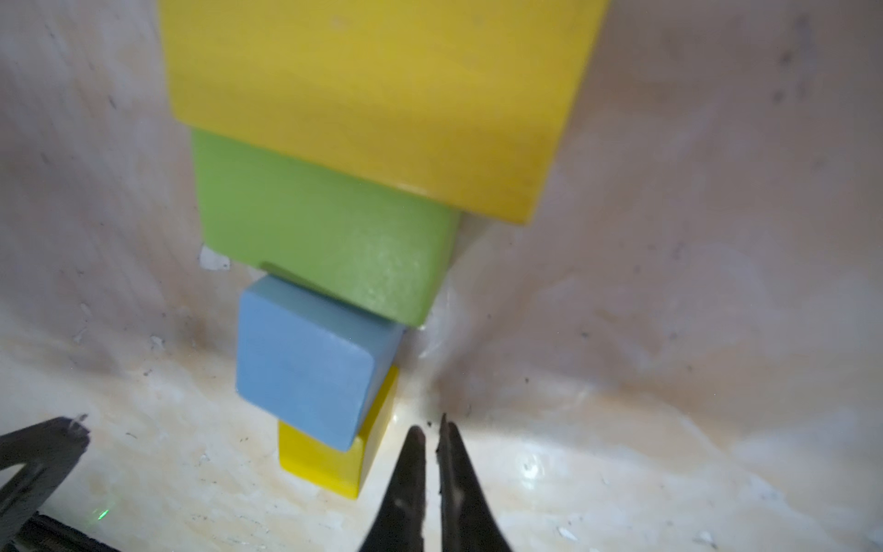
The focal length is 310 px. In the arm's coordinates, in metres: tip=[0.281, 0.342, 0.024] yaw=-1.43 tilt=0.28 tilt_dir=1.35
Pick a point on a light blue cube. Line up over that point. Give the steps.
Light blue cube: pixel (306, 353)
Where the gripper would land: (439, 421)
Offset right in the picture ≈ -0.020 m
Offset up in the picture ≈ 0.043 m
Picture right, in the arm's axes = (cos(yaw), sin(yaw)) = (cos(-1.43), sin(-1.43)) = (0.140, -0.990)
Picture up, in the arm's axes = (-sin(yaw), cos(yaw)) = (0.990, 0.140)
Move = offset right × picture right + offset up × picture up = -0.020 × (0.140, -0.990) + 0.043 × (0.990, 0.140) = (0.040, 0.026) m
New position = tip + move = (0.281, 0.342) + (0.040, 0.026) = (0.321, 0.368) m
Length of the move = √(0.040² + 0.026²) = 0.048 m
Lined up already (within 0.02 m)? 0.048 ≥ 0.02, so no
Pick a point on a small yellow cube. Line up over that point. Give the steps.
Small yellow cube: pixel (325, 468)
Where the gripper would land: (439, 421)
Offset right in the picture ≈ -0.025 m
Offset up in the picture ≈ 0.004 m
Picture right, in the arm's axes = (cos(yaw), sin(yaw)) = (cos(-1.43), sin(-1.43)) = (0.140, -0.990)
Picture up, in the arm's axes = (-sin(yaw), cos(yaw)) = (0.990, 0.140)
Move = offset right × picture right + offset up × picture up = -0.025 × (0.140, -0.990) + 0.004 × (0.990, 0.140) = (0.000, 0.025) m
New position = tip + move = (0.281, 0.342) + (0.000, 0.025) = (0.281, 0.367) m
Length of the move = √(0.000² + 0.025²) = 0.025 m
Lined up already (within 0.02 m)? 0.025 ≥ 0.02, so no
